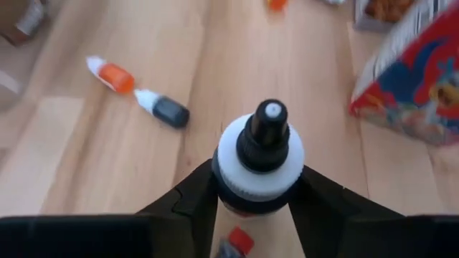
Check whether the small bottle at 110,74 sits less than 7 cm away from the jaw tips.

No

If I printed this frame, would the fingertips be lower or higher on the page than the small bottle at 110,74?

Lower

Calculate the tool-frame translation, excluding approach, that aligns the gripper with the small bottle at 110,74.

Left by 10.9 cm / up by 3.5 cm

